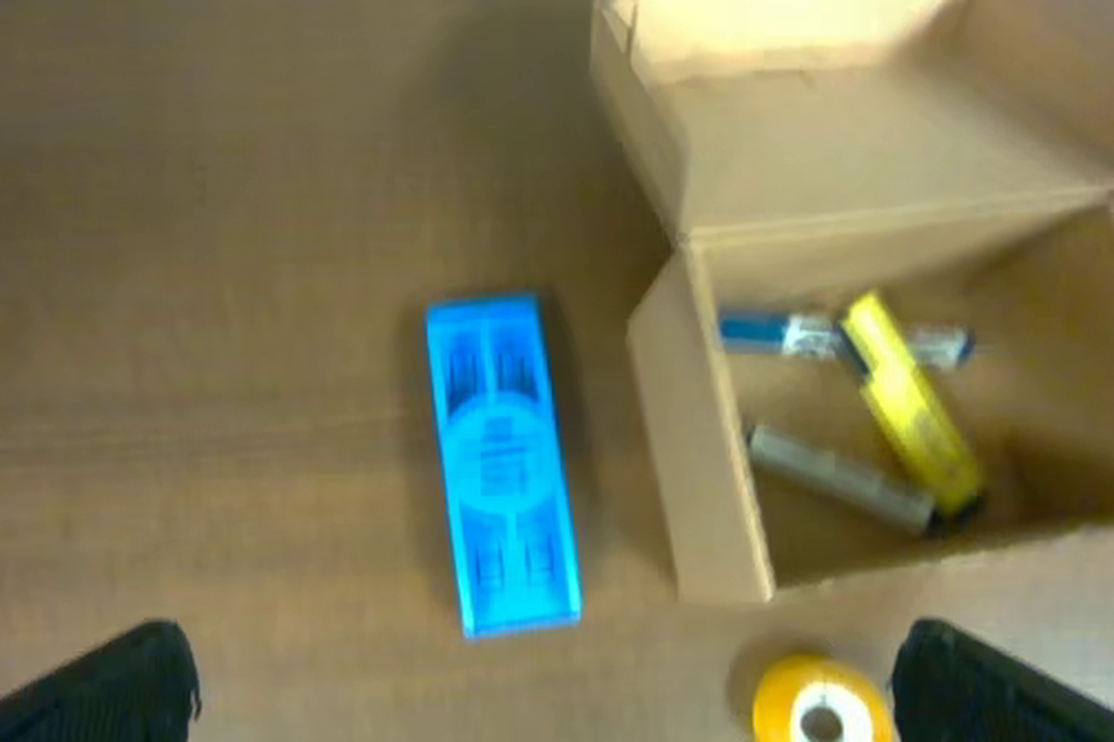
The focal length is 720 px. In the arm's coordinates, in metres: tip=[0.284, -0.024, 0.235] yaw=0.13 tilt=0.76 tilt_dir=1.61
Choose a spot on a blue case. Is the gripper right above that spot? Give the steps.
Blue case: at (503, 464)
Where the gripper would land: (502, 632)
Offset right in the image ≈ -0.002 m
Offset up in the image ≈ 0.071 m
Image right, in the arm's axes = (cos(yaw), sin(yaw)) = (cos(0.13), sin(0.13)) = (0.992, 0.130)
Image up, in the arm's axes = (-sin(yaw), cos(yaw)) = (-0.130, 0.992)
Move = offset right · image right + offset up · image up = -0.002 · (0.992, 0.130) + 0.071 · (-0.130, 0.992) = (-0.011, 0.070) m
New position = tip + move = (0.284, -0.024) + (-0.011, 0.070) = (0.273, 0.046) m
Distance to move = √((-0.011)² + 0.070²) = 0.071 m
Lined up (within 0.02 m)? 0.071 ≥ 0.02, so no
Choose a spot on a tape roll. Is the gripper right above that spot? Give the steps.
Tape roll: at (820, 716)
Where the gripper would land: (502, 632)
Offset right in the image ≈ 0.149 m
Offset up in the image ≈ -0.036 m
Image right, in the arm's axes = (cos(yaw), sin(yaw)) = (cos(0.13), sin(0.13)) = (0.992, 0.130)
Image up, in the arm's axes = (-sin(yaw), cos(yaw)) = (-0.130, 0.992)
Move = offset right · image right + offset up · image up = 0.149 · (0.992, 0.130) + (-0.036) · (-0.130, 0.992) = (0.152, -0.016) m
New position = tip + move = (0.284, -0.024) + (0.152, -0.016) = (0.436, -0.040) m
Distance to move = √(0.152² + (-0.016)²) = 0.153 m
Lined up (within 0.02 m)? 0.153 ≥ 0.02, so no
